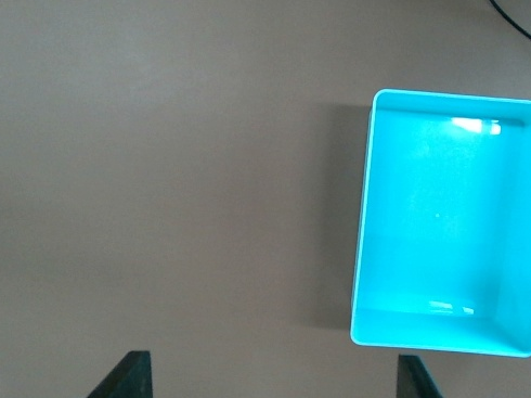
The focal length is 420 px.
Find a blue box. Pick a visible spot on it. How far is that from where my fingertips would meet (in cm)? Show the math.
Where the fingertips would meet: pixel (278, 362), depth ~ 16.4 cm
Blue box: pixel (466, 170), depth ~ 60.4 cm
Forward = object depth - fingertip depth = 60.4 - 16.4 = 44.0 cm
Right of the fingertips ~ 24.2 cm
Down from the fingertips ~ -11.6 cm
Total distance = sqrt(forward**2 + right**2 + down**2) = sqrt(44.0**2 + 24.2**2 + (-11.6)**2) = 51.5 cm
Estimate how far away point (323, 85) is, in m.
0.59
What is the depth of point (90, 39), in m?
0.59
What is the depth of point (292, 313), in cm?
64.1
